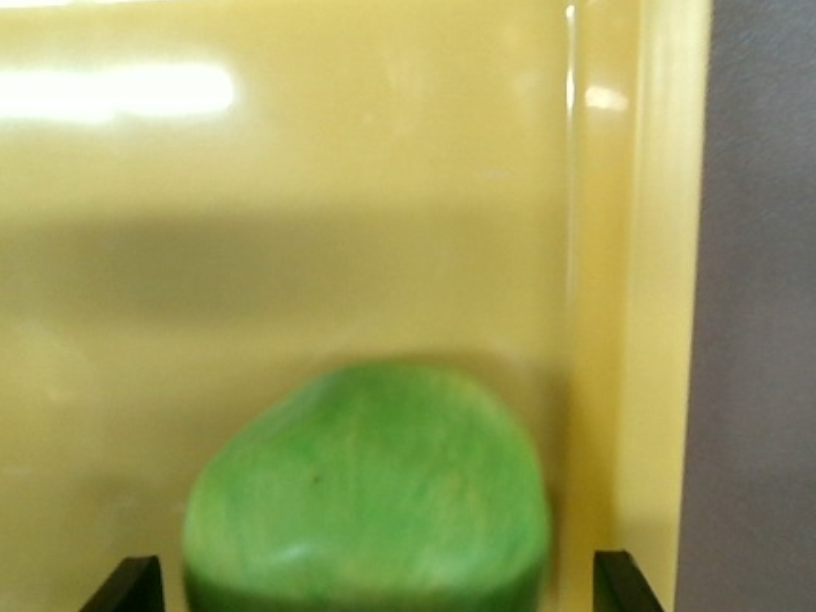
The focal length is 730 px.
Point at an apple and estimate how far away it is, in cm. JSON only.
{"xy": [367, 573], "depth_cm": 13.0}
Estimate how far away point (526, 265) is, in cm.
17.8
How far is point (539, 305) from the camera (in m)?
0.18
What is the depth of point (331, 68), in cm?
17.6
